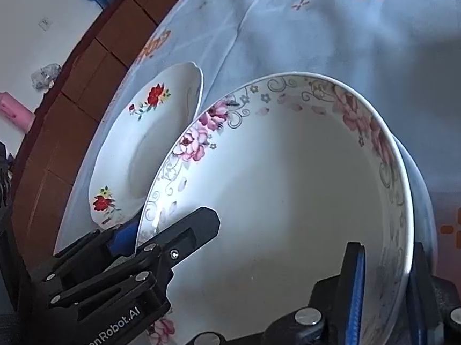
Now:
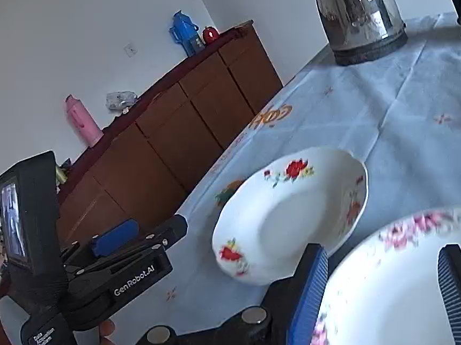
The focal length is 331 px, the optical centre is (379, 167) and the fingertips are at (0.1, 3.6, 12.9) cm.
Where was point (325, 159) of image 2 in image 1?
[177, 77]
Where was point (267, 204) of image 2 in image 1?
[135, 141]
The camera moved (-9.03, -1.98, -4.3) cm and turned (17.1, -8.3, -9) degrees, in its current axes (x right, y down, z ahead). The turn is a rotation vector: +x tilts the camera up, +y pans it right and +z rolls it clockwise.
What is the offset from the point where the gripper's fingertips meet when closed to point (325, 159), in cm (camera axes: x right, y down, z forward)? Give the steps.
In image 1: (177, 77)
Lens distortion: too large to triangulate
Estimated depth ≈ 36.7 cm
Right of the camera = (x - centre x) · depth / focal length = (325 - 379) · 36.7 / 331 = -6.0 cm
Down from the camera = (y - centre y) · depth / focal length = (159 - 167) · 36.7 / 331 = -0.9 cm
Offset = (right, down, depth) - fingertips = (-6.0, -0.9, 36.7) - (0.1, 3.6, 12.9) = (-6.1, -4.5, 23.8) cm
If I closed now, would that point be between the fingertips? no
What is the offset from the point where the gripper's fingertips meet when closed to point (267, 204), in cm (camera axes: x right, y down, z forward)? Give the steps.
In image 1: (135, 141)
Lens distortion: too large to triangulate
Estimated depth ≈ 36.4 cm
Right of the camera ≈ -12.9 cm
Down from the camera ≈ 4.3 cm
Offset = (right, down, depth) - fingertips = (-12.9, 4.3, 36.4) - (0.1, 3.6, 12.9) = (-13.0, 0.7, 23.5) cm
If I closed now, would that point be between the fingertips? no
